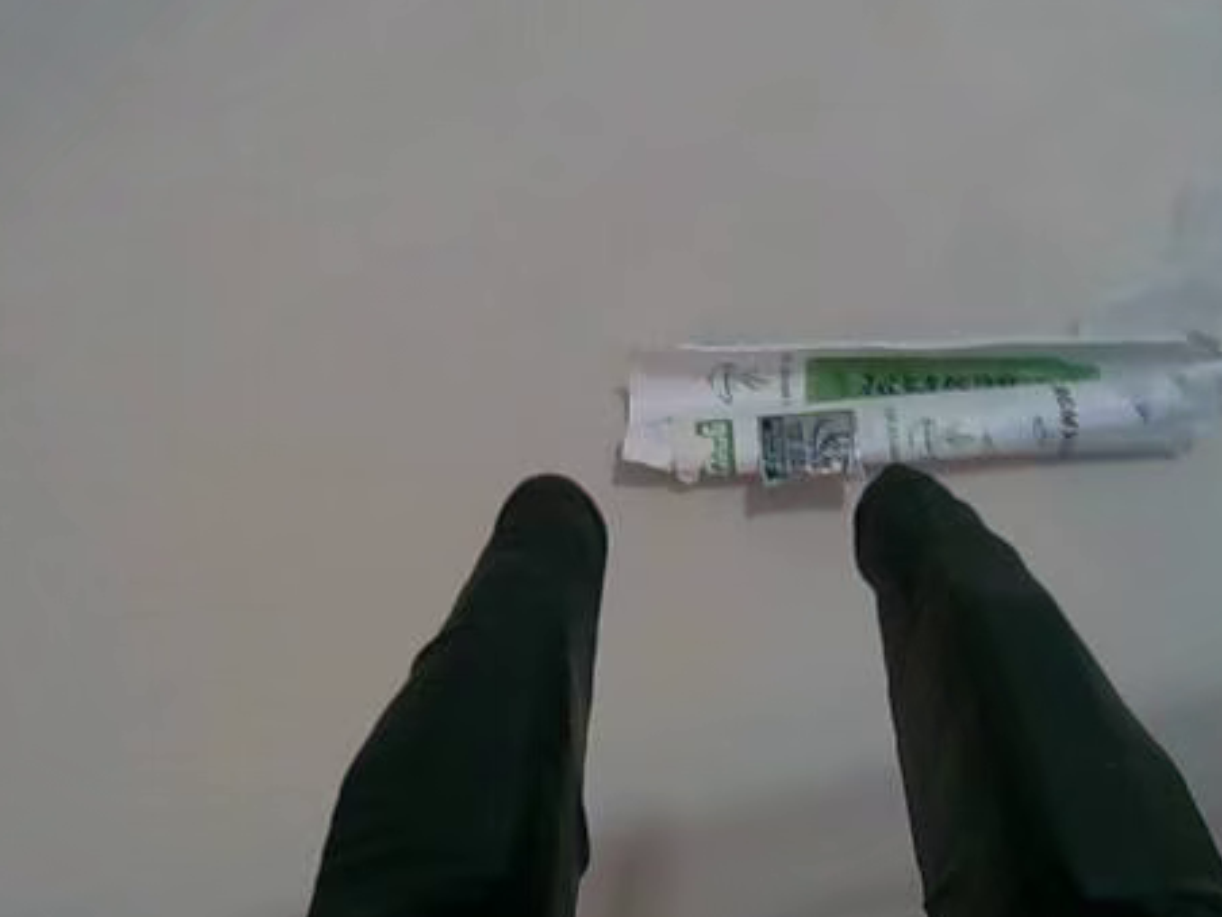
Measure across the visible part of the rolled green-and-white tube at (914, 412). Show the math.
Actual size ≈ 14.5 cm
Opposite edges: (625, 418), (1217, 406)
Size in the image = √((1217 - 625)² + (418 - 406)²) = 592 px
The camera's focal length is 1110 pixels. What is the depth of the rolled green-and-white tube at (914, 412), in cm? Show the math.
Depth = focal length · actual size / size in the image = 1110 · 14.5 / 592 = 27.2 cm
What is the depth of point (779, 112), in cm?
37.0
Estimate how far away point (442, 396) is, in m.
0.302
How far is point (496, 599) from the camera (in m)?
0.081
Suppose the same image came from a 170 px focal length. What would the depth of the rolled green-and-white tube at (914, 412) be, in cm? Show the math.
Depth = focal length · actual size / size in the image = 170 · 14.5 / 592 = 4.2 cm
